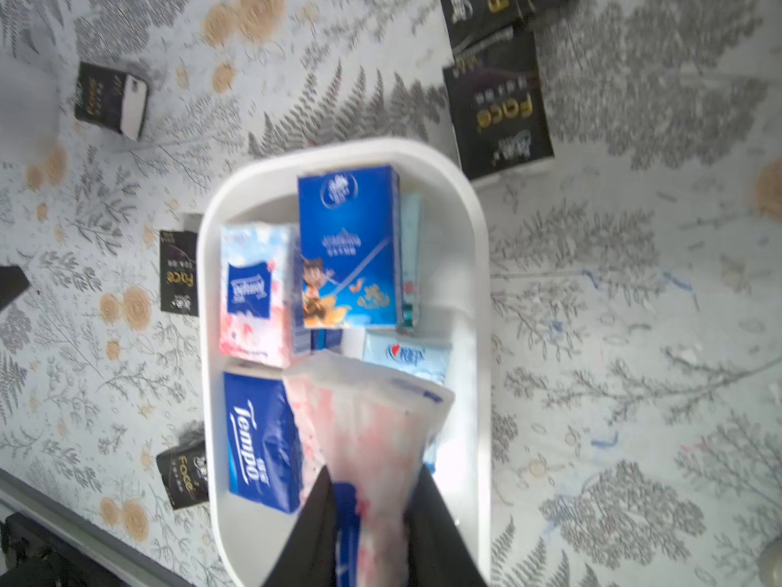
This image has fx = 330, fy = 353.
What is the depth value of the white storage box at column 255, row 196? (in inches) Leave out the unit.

7.2

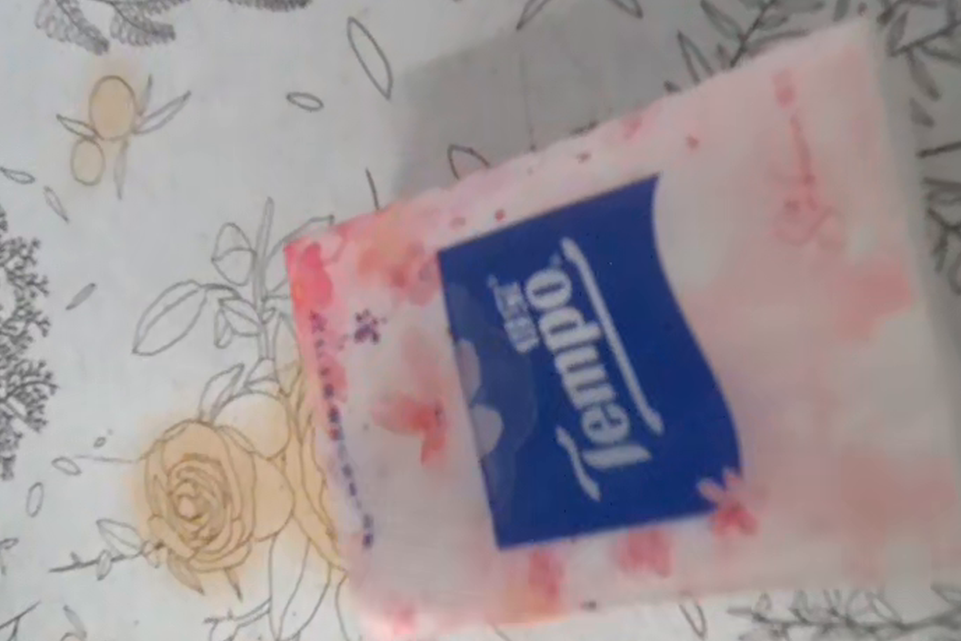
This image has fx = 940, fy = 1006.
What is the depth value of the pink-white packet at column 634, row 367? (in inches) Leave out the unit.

3.9

